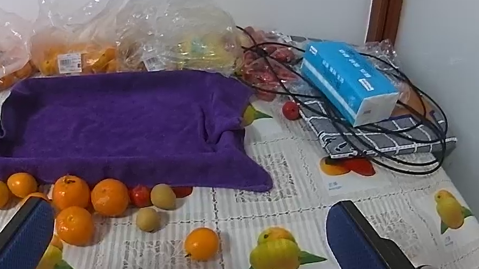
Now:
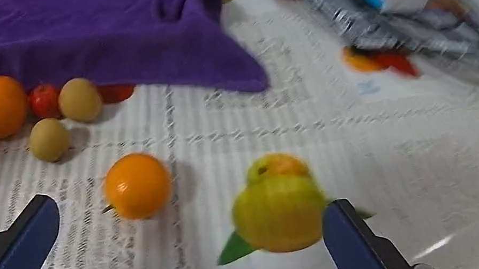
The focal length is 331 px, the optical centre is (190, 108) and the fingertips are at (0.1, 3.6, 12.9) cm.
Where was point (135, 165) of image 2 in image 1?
[201, 233]
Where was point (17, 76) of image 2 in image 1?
[120, 179]
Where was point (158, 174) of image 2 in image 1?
[213, 238]
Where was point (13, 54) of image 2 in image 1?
[117, 164]
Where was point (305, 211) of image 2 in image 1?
[289, 256]
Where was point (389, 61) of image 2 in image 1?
[352, 165]
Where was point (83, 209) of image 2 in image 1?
[170, 256]
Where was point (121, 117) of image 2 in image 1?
[187, 206]
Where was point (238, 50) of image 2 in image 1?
[254, 166]
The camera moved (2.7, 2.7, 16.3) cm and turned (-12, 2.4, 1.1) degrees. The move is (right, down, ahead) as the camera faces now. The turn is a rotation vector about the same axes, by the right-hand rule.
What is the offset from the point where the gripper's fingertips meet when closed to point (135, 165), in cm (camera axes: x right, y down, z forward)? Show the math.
In image 1: (201, 233)
Lens distortion: too large to triangulate
Depth by eye ≈ 15.3 cm
Right of the camera = (x − centre x) × depth ÷ focal length = (135 − 190) × 15.3 ÷ 331 = -2.5 cm
Down from the camera = (y − centre y) × depth ÷ focal length = (165 − 108) × 15.3 ÷ 331 = 2.6 cm
From the fingertips = (right, down, depth) − fingertips = (-2.5, 2.6, 15.3) − (0.1, 3.6, 12.9) = (-2.6, -1.0, 2.4) cm
Between the fingers? no
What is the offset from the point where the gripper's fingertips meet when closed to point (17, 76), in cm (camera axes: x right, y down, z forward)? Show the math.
In image 1: (120, 179)
Lens distortion: too large to triangulate
Depth by eye ≈ 21.4 cm
Right of the camera ≈ -12.4 cm
Down from the camera ≈ -2.2 cm
From the fingertips = (right, down, depth) − fingertips = (-12.4, -2.2, 21.4) − (0.1, 3.6, 12.9) = (-12.5, -5.8, 8.5) cm
Between the fingers? no
